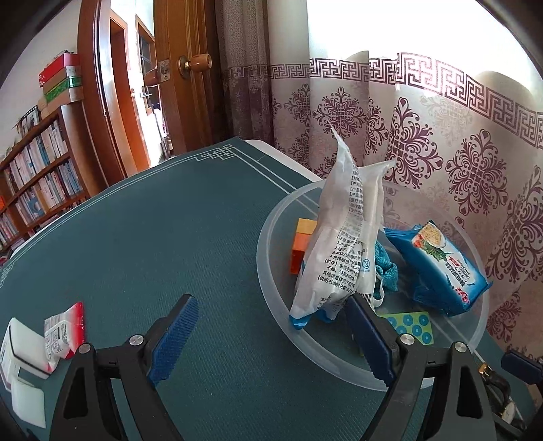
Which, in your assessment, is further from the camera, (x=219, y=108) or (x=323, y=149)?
(x=219, y=108)

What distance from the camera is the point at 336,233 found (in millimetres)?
118

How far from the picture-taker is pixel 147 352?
62 millimetres

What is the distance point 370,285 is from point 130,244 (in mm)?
258

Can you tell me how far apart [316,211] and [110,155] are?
51.27 inches

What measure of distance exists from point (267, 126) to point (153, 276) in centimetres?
67.1

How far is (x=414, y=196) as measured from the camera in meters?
0.211

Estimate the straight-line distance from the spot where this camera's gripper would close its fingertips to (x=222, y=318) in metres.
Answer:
0.055

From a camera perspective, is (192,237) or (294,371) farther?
(192,237)

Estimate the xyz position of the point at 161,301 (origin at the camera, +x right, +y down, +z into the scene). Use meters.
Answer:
(-0.101, 0.057, 0.165)

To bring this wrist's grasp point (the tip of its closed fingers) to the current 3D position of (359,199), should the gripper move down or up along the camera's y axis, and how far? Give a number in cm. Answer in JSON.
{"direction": "up", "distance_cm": 5.9}

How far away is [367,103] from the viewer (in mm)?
386

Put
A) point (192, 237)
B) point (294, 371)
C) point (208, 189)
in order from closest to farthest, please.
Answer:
point (294, 371) < point (192, 237) < point (208, 189)

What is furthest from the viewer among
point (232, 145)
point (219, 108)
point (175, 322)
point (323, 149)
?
point (219, 108)

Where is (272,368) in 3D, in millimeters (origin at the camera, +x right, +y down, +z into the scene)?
(0, 91, 126)

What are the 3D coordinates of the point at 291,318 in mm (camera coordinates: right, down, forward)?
(10, 45, 113)

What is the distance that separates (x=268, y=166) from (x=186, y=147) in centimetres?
26.5

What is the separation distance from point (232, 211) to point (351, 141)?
390mm

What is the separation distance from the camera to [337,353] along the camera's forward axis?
12.9 centimetres

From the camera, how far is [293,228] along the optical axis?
0.651 ft

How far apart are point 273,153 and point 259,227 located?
21.0 cm

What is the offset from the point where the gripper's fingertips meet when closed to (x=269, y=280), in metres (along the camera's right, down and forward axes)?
(-0.002, -0.007, 0.008)

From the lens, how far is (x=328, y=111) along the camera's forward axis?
0.411 meters

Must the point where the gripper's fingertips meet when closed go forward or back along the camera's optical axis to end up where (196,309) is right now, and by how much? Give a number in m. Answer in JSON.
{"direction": "back", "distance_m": 0.019}

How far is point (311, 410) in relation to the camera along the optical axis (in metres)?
0.102

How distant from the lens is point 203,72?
1.640 feet

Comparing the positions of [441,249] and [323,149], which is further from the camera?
[323,149]
